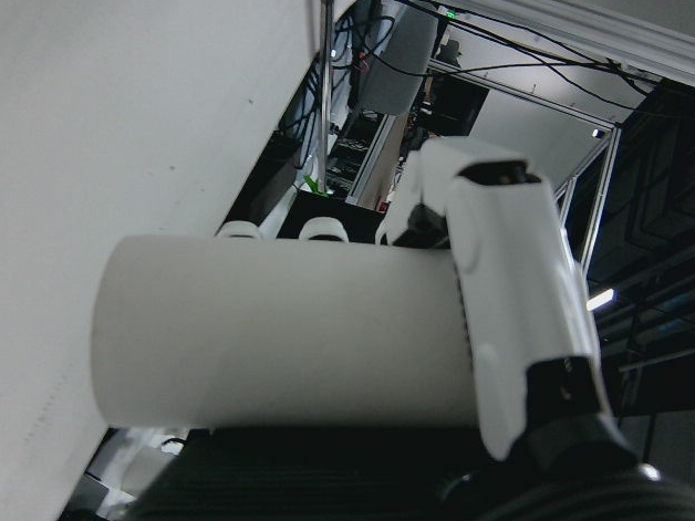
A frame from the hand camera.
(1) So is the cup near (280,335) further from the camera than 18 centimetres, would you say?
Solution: no
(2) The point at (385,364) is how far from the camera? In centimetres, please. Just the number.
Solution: 11
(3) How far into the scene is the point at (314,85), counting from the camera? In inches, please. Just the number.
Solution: 34
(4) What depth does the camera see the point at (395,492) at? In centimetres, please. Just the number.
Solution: 9
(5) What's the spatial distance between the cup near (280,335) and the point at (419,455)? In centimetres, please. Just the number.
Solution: 4
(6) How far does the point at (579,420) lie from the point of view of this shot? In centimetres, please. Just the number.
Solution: 8
